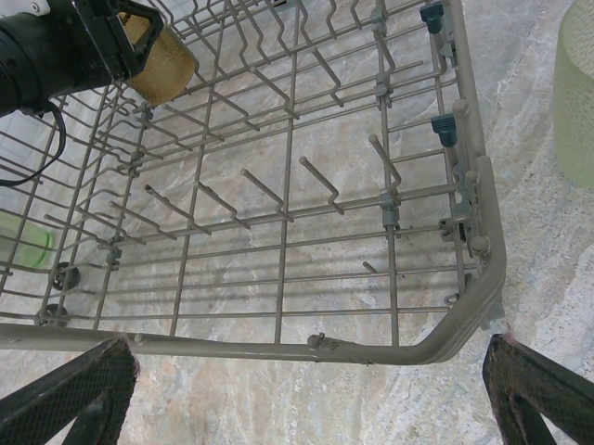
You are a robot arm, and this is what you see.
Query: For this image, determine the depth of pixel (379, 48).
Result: It's roughly 36.6 cm from the lens.
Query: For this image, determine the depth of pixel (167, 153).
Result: It's roughly 46.5 cm from the lens.
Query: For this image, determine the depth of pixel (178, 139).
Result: It's roughly 47.0 cm from the lens.
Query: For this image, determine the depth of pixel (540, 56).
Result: It's roughly 29.0 cm from the lens.
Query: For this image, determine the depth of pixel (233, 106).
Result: It's roughly 43.7 cm from the lens.
